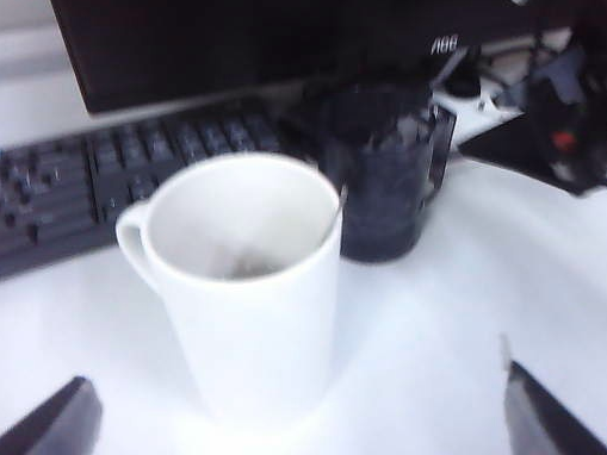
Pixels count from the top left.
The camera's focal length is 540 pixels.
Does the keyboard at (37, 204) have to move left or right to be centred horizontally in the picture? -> Right
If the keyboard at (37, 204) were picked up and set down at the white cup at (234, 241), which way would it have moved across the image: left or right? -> Right
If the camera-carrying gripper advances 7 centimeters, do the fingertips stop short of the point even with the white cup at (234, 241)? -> Yes
